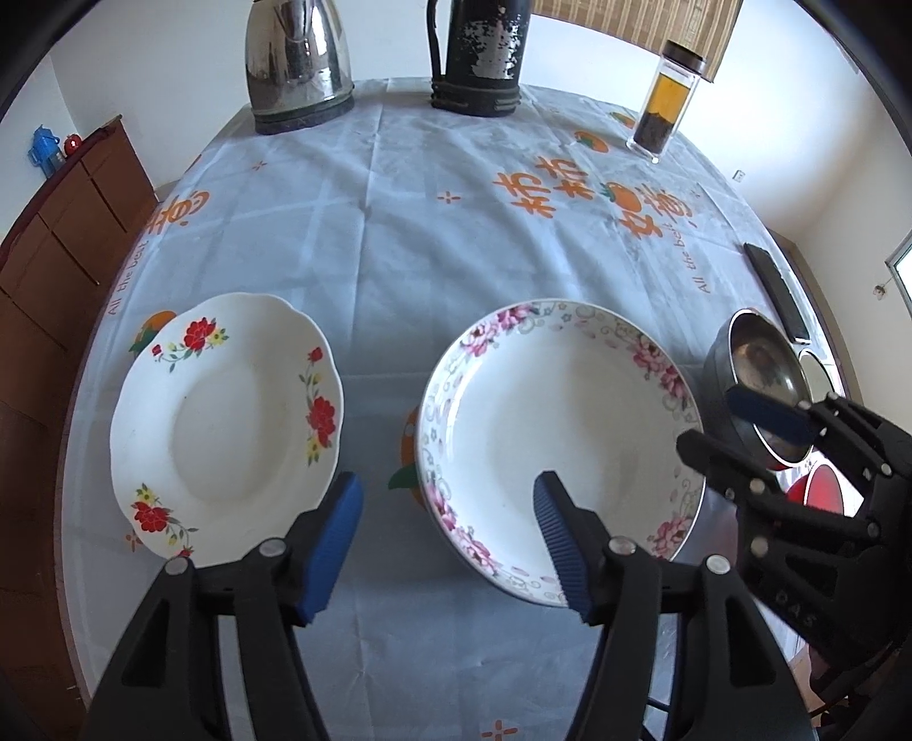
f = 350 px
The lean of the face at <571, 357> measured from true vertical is 64°.
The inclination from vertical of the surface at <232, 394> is 88°.
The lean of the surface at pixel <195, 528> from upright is 51°.
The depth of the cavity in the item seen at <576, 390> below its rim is 1.3 inches.
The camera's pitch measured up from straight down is 26°.
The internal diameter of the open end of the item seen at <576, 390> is 6.5 inches.
